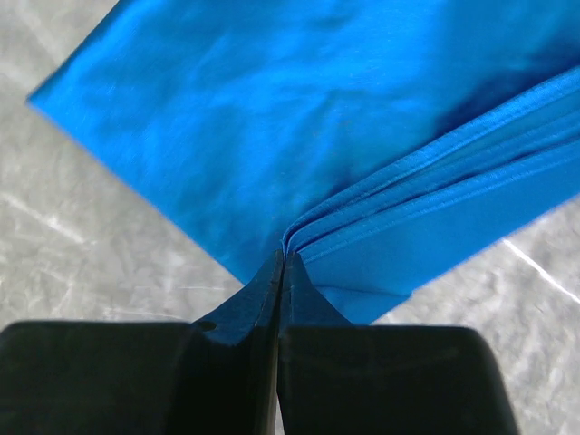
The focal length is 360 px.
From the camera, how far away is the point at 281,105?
0.511 ft

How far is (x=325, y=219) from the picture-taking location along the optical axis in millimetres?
168

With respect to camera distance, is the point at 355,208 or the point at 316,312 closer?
the point at 316,312

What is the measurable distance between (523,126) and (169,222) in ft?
0.57

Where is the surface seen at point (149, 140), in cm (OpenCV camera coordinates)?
(-6.3, -3.2, 15.2)

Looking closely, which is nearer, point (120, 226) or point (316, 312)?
point (316, 312)

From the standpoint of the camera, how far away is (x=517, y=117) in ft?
0.54

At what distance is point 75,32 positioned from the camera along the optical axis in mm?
139

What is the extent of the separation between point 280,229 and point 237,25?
90 mm

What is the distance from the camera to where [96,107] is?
14.6 centimetres

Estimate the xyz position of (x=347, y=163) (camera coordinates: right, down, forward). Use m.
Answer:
(0.024, -0.024, 0.166)

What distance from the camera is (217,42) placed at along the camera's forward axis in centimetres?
14.3

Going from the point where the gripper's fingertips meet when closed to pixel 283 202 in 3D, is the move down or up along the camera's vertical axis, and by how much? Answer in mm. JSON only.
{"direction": "up", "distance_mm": 25}

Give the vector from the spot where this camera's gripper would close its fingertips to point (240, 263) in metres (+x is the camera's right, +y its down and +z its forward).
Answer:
(-0.023, 0.005, 0.029)

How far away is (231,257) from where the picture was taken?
0.582 ft

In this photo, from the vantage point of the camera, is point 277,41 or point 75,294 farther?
point 75,294

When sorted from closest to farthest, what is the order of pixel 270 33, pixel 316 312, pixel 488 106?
pixel 316 312 → pixel 270 33 → pixel 488 106

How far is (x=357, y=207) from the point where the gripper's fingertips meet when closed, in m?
0.04

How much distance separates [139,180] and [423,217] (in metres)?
0.14

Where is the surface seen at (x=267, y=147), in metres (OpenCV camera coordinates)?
(-0.013, -0.031, 0.161)

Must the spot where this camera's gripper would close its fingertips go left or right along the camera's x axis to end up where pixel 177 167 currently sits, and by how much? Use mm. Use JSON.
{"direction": "left", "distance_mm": 48}

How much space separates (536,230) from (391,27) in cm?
13.3

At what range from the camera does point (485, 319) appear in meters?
0.21

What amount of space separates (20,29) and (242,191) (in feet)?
0.35

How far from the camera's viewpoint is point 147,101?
146 mm

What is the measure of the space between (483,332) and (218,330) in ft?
0.65

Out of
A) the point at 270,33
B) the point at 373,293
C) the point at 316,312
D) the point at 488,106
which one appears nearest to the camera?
the point at 316,312
